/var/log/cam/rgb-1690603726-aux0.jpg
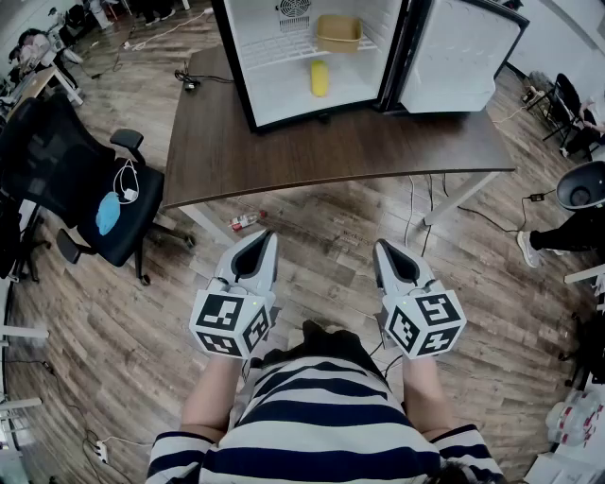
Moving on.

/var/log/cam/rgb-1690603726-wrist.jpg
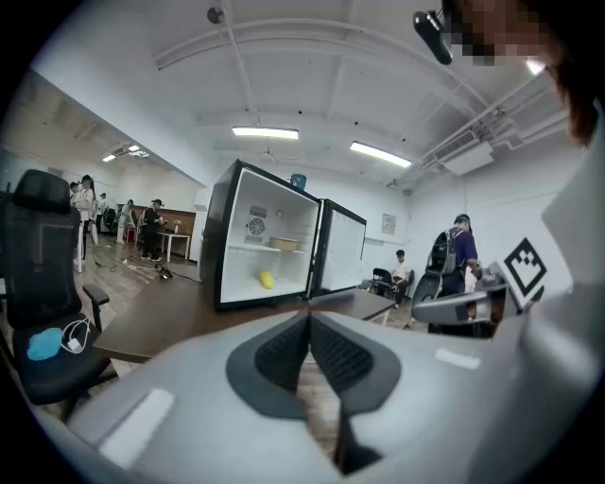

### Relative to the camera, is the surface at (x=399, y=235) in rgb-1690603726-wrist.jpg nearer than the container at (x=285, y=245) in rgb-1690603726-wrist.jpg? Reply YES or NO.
NO

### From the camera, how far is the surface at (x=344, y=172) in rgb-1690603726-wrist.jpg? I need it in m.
3.62 m

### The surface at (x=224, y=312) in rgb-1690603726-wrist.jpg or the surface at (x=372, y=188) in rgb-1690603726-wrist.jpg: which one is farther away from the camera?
the surface at (x=372, y=188) in rgb-1690603726-wrist.jpg

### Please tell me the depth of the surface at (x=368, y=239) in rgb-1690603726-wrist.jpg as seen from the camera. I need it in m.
3.65 m

